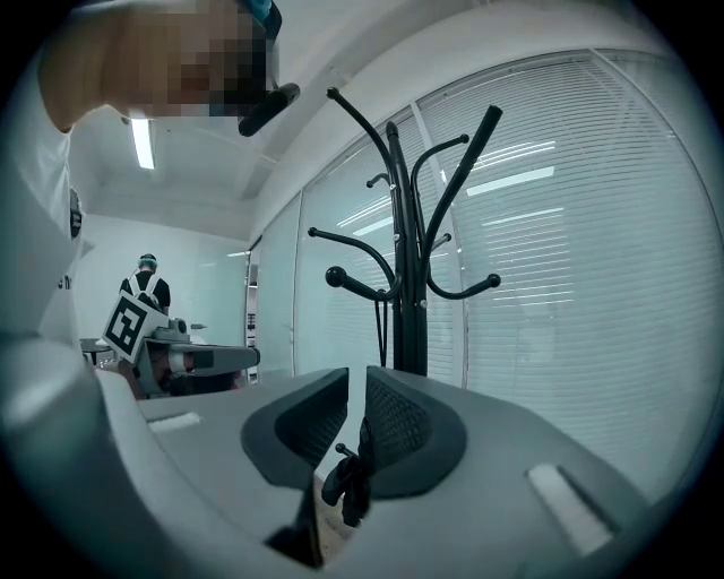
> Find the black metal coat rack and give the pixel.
column 410, row 293
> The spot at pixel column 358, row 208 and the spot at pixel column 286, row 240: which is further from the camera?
The spot at pixel column 286, row 240.
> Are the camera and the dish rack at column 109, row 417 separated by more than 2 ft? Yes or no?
There isn't a dish rack in this view.
